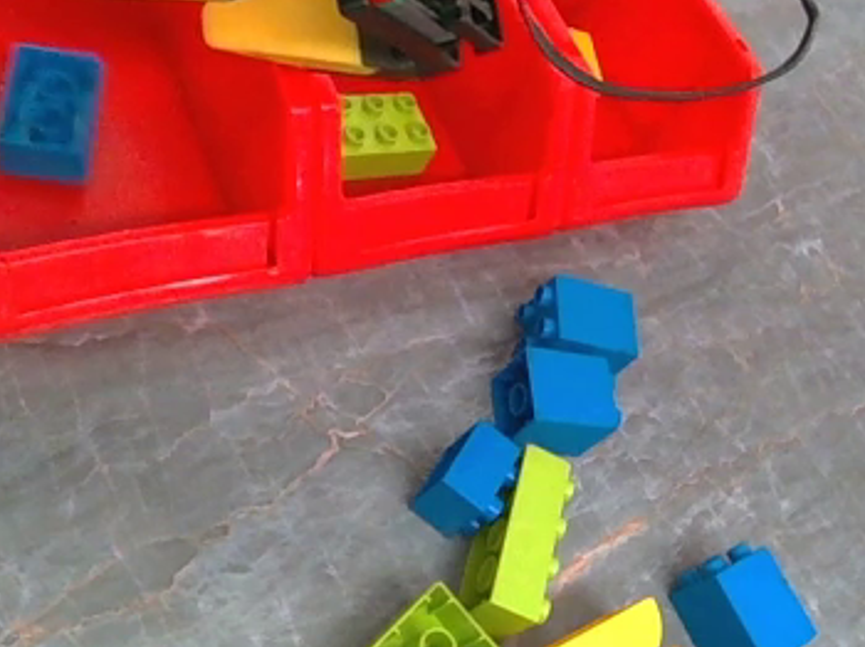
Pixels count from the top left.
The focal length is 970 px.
If the picture were rotated 270 degrees clockwise, would the blue lego seen at (737, 606) appear above or below the blue brick seen at (458, 502)? Answer in JSON. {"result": "above"}
Which side of the blue brick seen at (458, 502), right or left in the camera view, faces away from the blue lego seen at (737, 606)? Answer in JSON. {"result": "left"}
If a level laser beam moves upward across the image from its bottom, which of the blue lego seen at (737, 606) or the blue brick seen at (458, 502) does it cross first? Answer in JSON. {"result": "the blue lego"}
